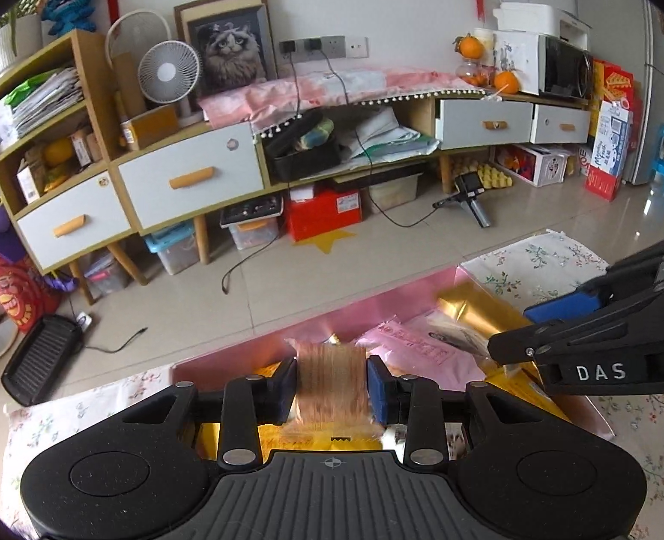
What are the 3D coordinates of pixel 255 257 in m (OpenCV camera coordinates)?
(-0.230, -0.039, 0.946)

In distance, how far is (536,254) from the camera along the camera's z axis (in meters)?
0.332

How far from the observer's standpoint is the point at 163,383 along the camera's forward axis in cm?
24.9

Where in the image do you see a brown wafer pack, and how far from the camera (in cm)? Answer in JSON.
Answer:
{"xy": [331, 386], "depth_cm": 13.0}

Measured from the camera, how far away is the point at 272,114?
0.732 meters

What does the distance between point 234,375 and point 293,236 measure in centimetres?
76.9

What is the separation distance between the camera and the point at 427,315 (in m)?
0.274

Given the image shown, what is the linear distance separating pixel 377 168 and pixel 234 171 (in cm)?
41.9

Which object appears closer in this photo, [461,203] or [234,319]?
[234,319]

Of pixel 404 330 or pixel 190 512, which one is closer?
pixel 190 512

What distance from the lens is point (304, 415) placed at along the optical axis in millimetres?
128

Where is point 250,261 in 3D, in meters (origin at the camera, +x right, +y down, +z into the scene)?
(-0.240, -0.026, 0.928)

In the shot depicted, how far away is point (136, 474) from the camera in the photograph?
0.150 ft

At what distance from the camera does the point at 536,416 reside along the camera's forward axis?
0.066 metres

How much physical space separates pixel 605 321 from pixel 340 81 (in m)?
0.889

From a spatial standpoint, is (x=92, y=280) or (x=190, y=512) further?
(x=92, y=280)

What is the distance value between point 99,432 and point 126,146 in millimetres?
885

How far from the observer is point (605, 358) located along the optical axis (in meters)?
0.072
